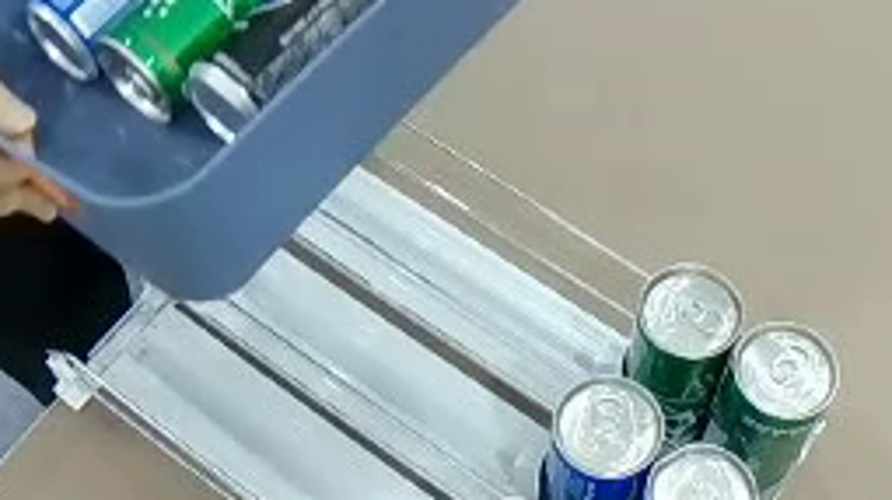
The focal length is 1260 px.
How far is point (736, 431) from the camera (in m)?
0.621
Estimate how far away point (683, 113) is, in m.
0.839
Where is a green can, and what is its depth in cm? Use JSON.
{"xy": [781, 382], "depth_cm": 59.5}
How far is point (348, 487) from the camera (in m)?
0.694
